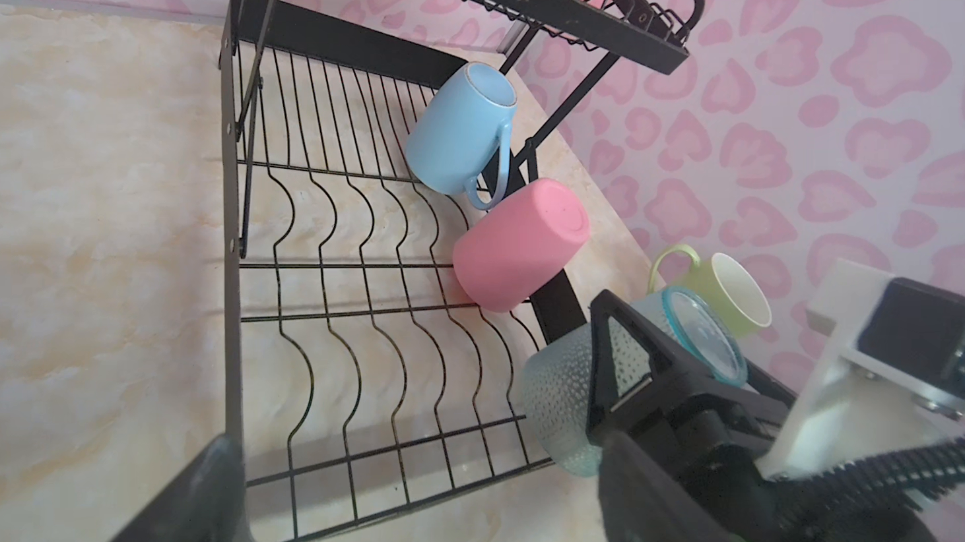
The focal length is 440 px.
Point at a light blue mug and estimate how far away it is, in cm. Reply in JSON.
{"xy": [462, 128], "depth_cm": 40.4}
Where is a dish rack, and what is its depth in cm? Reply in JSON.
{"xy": [374, 373], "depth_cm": 32.1}
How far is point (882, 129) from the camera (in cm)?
48.5
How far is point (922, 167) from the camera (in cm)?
46.6
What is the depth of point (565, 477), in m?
0.371
